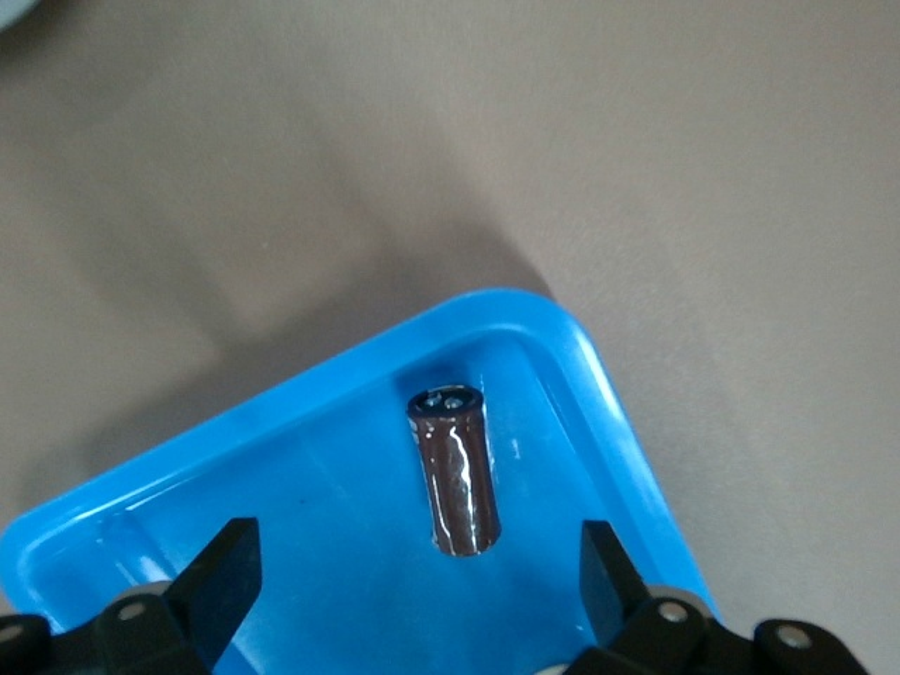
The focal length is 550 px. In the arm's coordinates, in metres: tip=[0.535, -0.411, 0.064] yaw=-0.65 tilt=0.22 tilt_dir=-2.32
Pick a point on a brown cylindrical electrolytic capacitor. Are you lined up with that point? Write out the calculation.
Brown cylindrical electrolytic capacitor: pixel (445, 415)
Where the gripper would land: (429, 475)
Offset right in the image: about 0.006 m
Offset up in the image: about 0.025 m
Image right, in the arm's axes = (cos(yaw), sin(yaw)) = (cos(-0.65), sin(-0.65)) = (0.796, -0.605)
Image up, in the arm's axes = (-sin(yaw), cos(yaw)) = (0.605, 0.796)
Move = offset right * image right + offset up * image up = 0.006 * (0.796, -0.605) + 0.025 * (0.605, 0.796) = (0.020, 0.016) m
Target = tip + move = (0.535, -0.411) + (0.020, 0.016) = (0.555, -0.395) m
Distance to move = sqrt(0.020^2 + 0.016^2) = 0.026 m
Lined up (within 0.02 m)? 0.026 >= 0.02, so no
